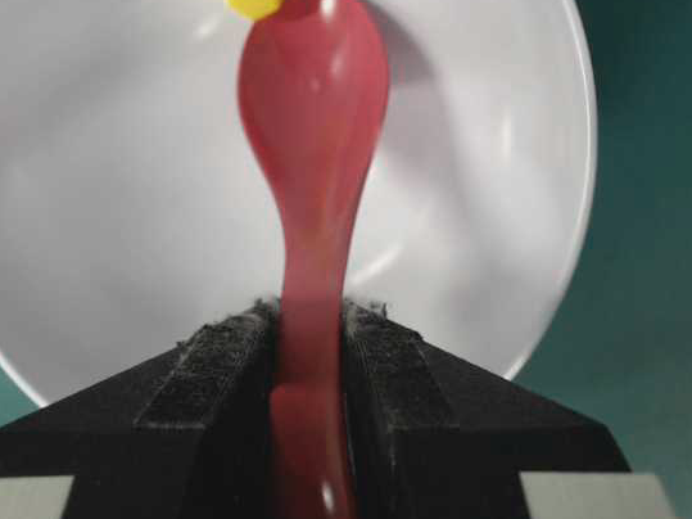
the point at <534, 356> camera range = 24.0 cm
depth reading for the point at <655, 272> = 22.7 cm
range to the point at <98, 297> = 21.1 cm
